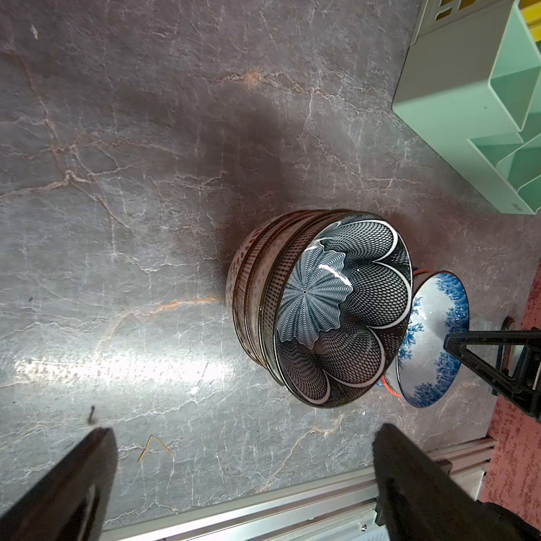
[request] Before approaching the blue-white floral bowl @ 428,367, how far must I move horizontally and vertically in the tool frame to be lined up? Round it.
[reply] You'd move 0.19m to the right and 0.13m down.
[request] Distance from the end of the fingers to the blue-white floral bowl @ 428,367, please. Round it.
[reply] About 0.29m from the blue-white floral bowl @ 428,367.
